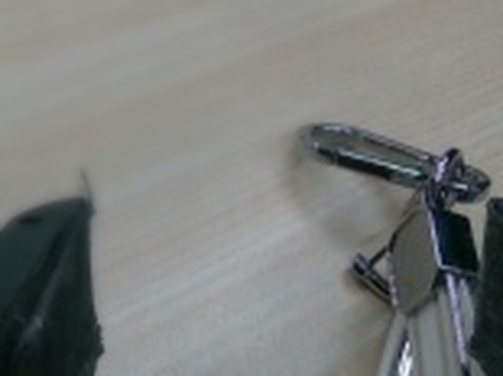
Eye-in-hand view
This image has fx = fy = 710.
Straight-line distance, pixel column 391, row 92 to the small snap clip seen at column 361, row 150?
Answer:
1.5 inches or so.
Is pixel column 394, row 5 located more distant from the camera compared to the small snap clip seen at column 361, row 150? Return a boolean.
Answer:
True
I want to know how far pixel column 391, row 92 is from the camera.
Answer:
About 7.5 inches.
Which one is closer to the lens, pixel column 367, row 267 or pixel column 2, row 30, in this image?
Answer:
pixel column 367, row 267
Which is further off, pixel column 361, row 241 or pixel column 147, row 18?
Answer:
That's pixel column 147, row 18.
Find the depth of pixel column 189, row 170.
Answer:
It's 6.4 inches away.
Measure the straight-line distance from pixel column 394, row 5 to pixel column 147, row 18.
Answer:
About 3.0 inches, straight-line.
